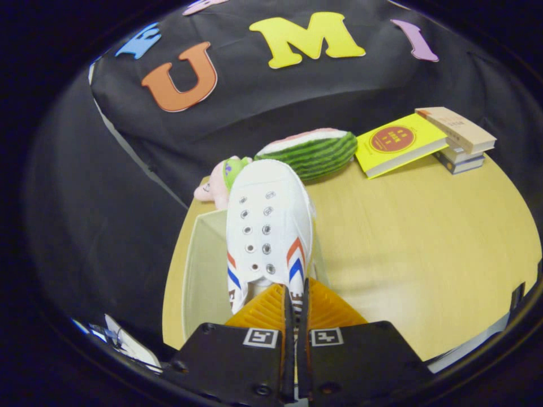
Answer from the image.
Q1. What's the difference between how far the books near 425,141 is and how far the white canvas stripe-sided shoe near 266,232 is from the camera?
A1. approx. 16.8 centimetres

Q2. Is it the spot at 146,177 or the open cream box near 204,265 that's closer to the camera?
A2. the open cream box near 204,265

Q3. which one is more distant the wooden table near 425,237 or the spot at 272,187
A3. the wooden table near 425,237

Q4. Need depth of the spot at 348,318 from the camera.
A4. approx. 7.6 centimetres

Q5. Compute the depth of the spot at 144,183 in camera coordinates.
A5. approx. 77.2 centimetres

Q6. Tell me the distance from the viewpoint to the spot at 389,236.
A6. approx. 31.3 centimetres

